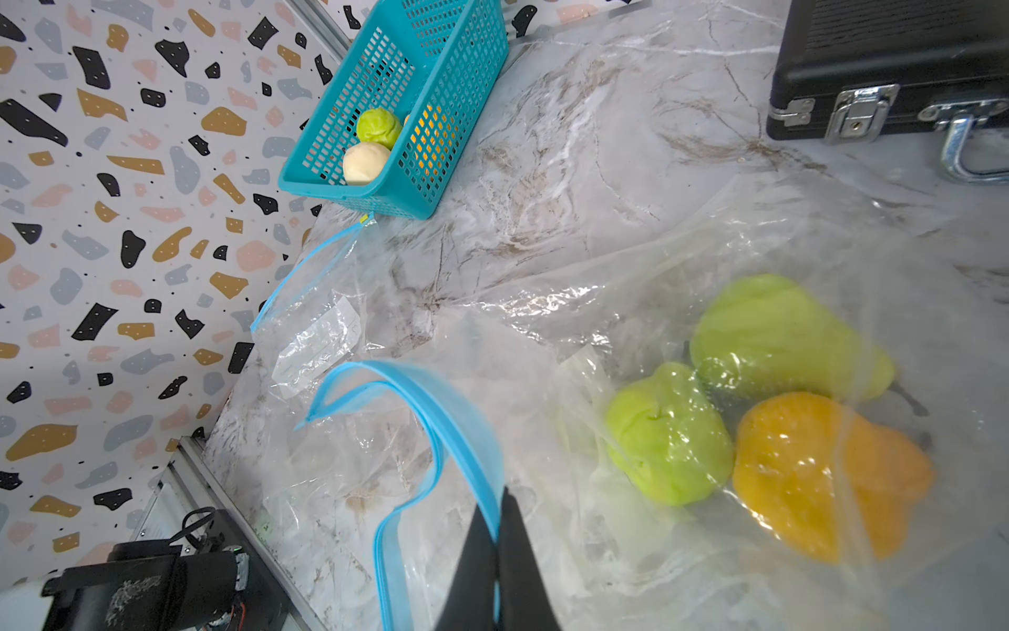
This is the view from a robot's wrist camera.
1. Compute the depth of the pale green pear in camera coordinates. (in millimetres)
215 mm
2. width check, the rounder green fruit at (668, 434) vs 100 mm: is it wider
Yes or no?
no
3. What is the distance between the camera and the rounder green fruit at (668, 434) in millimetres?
222 mm
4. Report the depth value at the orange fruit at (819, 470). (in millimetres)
174 mm
